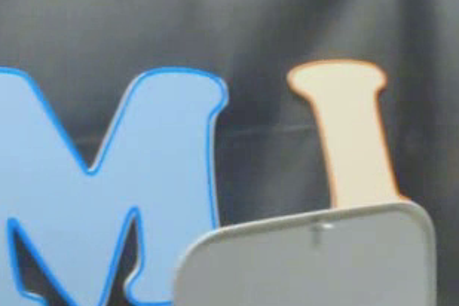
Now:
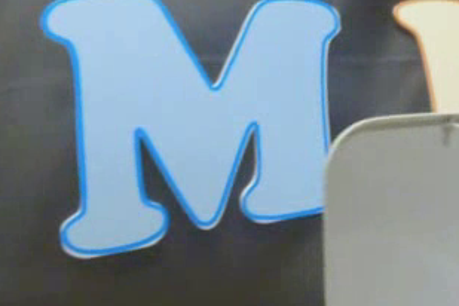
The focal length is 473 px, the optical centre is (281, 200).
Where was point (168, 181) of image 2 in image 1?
[46, 272]
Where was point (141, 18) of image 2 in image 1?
[12, 98]
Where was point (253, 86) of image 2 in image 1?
[132, 169]
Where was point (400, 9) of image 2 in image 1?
[295, 74]
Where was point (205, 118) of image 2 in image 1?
[81, 204]
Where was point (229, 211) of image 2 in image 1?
[113, 300]
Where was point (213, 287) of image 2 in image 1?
out of view
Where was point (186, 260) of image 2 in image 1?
out of view
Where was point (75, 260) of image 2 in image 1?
out of view
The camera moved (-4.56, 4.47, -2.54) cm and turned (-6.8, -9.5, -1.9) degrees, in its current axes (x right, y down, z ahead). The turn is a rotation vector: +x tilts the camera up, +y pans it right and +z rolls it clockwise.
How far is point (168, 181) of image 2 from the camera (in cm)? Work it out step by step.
Match in image 1: (46, 272)
Lens distortion: too large to triangulate
Depth: about 51.3 cm
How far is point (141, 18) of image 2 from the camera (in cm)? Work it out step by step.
Match in image 1: (12, 98)
Lens distortion: too large to triangulate
Depth: about 49.5 cm
